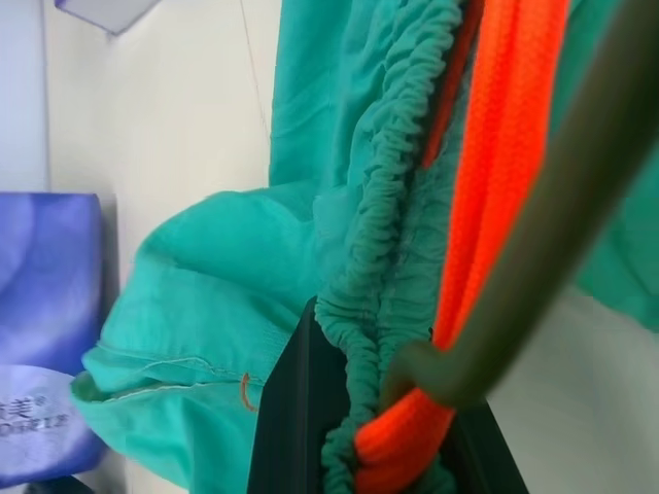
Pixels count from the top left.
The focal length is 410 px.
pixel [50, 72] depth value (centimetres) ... 54.2
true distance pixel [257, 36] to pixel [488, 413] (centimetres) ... 26.6
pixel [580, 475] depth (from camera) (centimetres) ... 12.7
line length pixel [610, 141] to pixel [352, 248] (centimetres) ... 3.8
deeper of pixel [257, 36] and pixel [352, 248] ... pixel [257, 36]
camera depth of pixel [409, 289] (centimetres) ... 6.7
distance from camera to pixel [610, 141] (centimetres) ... 4.4
